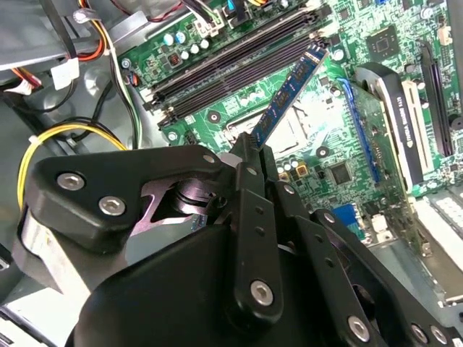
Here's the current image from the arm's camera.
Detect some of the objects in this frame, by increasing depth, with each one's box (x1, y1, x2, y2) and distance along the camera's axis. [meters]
black solid state drive: [356, 62, 424, 190]; 0.171 m
black RAM slot: [154, 9, 327, 100]; 0.214 m
black RAM slot: [420, 41, 454, 157]; 0.220 m
black RAM slot: [158, 37, 311, 128]; 0.236 m
green motherboard: [119, 0, 463, 247]; 0.266 m
blue connector: [332, 204, 365, 241]; 0.290 m

